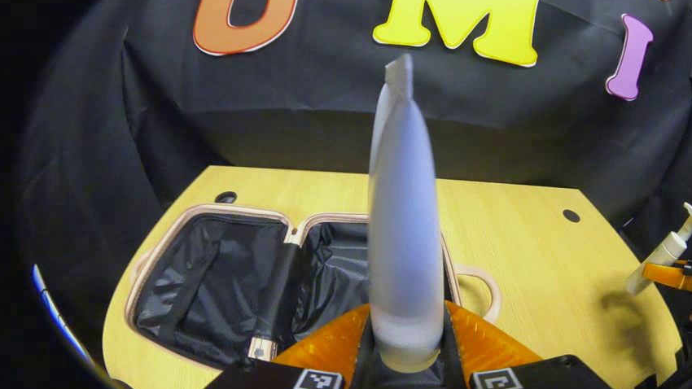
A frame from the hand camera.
The z-distance from the camera to the open suitcase @ (219,281) is 11.6 inches.
Taking the pale frosted tube @ (405,225) as the reference, the yellow table @ (545,257) is farther away by 10.2 inches.
The spot at (278,177) lies at roughly 23.3 inches from the camera.
